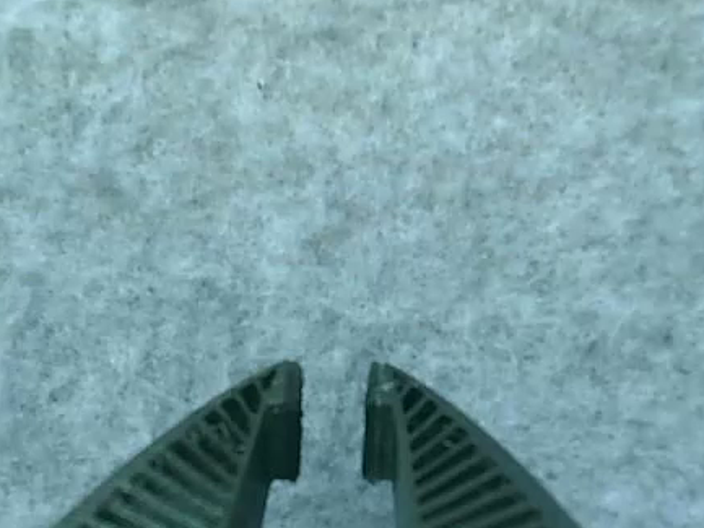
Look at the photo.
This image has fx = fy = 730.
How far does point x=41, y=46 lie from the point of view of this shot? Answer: About 16.5 cm.
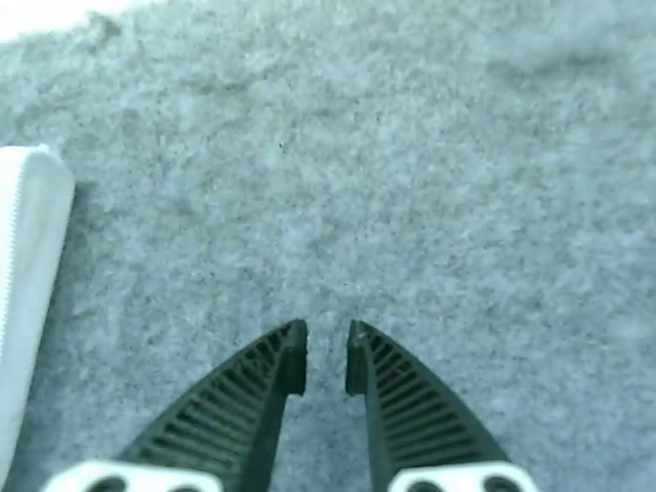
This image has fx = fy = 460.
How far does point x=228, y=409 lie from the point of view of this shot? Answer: About 9.4 cm.
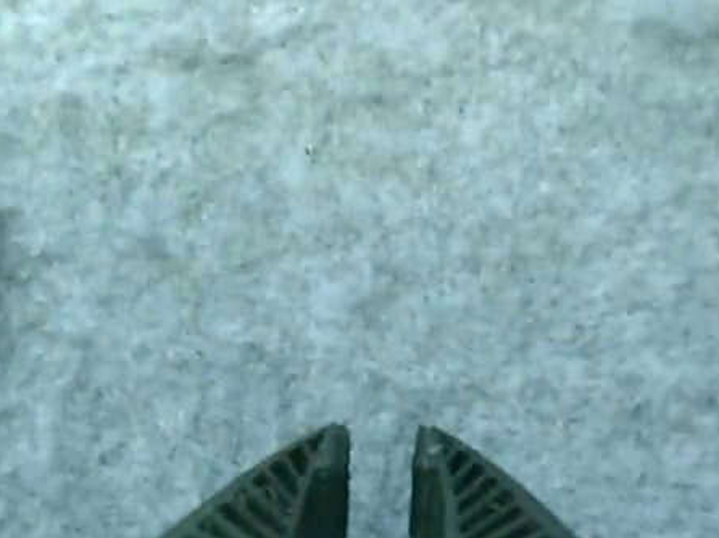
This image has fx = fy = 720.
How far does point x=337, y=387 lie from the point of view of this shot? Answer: About 14.3 cm.
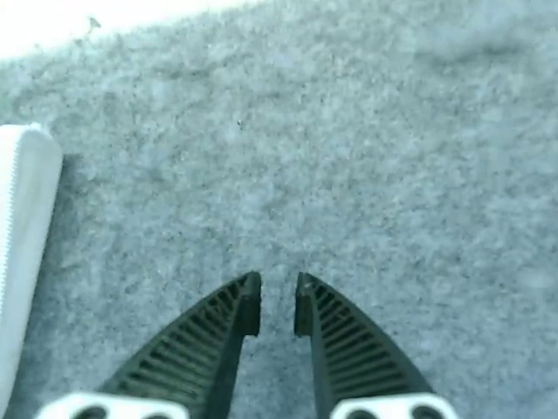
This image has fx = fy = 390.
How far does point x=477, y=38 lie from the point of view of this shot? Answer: About 13.9 cm.
